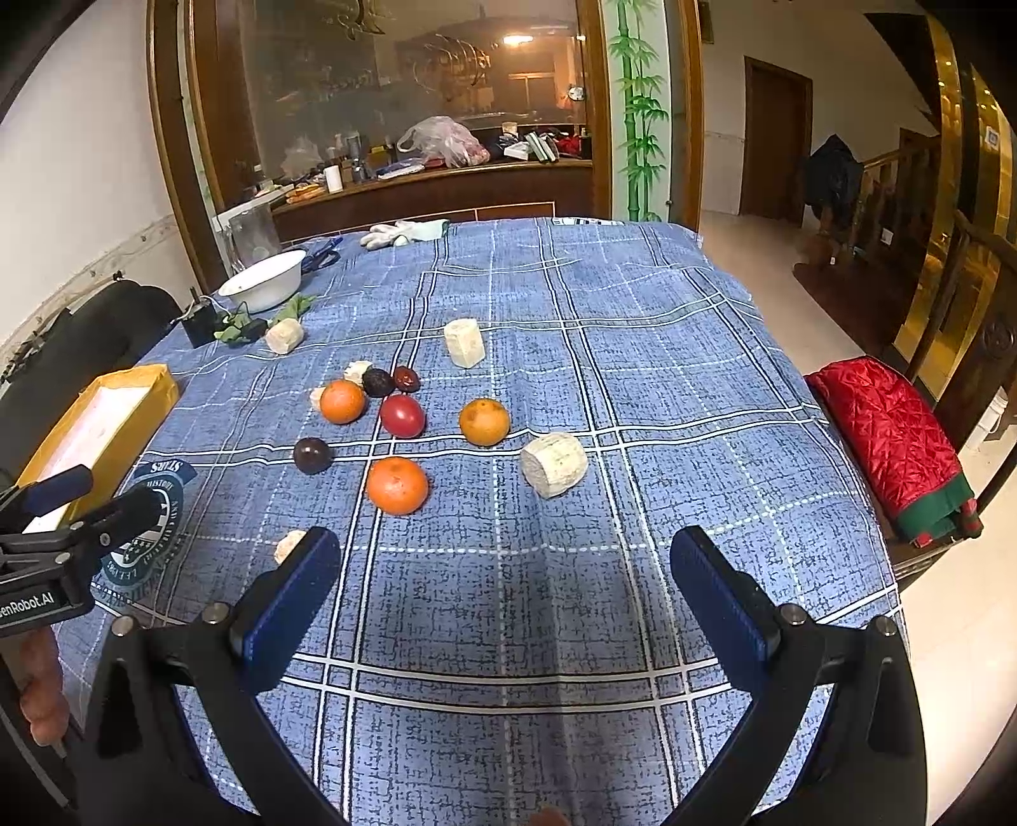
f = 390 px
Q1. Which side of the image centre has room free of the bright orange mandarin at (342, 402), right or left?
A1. right

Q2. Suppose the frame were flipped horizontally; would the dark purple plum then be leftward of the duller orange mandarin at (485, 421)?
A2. no

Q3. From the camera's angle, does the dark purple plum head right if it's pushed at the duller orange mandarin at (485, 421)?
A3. yes

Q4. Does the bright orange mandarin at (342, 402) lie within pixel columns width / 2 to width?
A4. no

